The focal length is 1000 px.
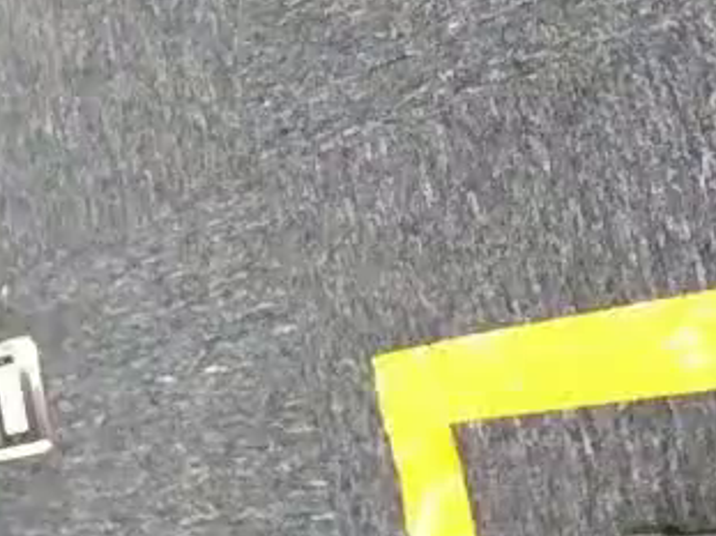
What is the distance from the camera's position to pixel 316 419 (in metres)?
0.802

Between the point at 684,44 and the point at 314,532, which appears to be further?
the point at 314,532

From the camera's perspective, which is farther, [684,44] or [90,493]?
[90,493]

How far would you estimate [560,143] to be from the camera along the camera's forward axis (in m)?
0.648

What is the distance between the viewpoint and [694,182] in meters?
0.596

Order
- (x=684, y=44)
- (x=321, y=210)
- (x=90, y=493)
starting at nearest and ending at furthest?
(x=684, y=44)
(x=321, y=210)
(x=90, y=493)

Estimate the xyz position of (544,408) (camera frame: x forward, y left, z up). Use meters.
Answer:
(0.671, -0.124, -0.092)

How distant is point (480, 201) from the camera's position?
0.689m

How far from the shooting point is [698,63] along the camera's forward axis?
58.8 cm

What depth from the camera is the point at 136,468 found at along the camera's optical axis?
0.948 m

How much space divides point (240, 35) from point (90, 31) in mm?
197

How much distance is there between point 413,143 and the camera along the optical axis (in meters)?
0.719

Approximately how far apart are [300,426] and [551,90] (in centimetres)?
34.0

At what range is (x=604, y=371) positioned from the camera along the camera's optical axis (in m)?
0.642

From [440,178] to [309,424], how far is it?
23.3cm

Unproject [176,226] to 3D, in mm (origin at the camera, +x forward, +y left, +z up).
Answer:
(883, 159, 38)

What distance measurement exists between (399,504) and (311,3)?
0.387m

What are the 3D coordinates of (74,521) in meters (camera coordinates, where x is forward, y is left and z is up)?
(1.020, 0.280, -0.249)

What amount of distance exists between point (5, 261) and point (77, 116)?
0.194 m

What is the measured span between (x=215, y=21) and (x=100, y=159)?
0.195 m

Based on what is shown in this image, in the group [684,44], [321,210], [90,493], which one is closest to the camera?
[684,44]

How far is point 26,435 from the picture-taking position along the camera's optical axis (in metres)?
1.058

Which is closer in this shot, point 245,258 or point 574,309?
point 574,309
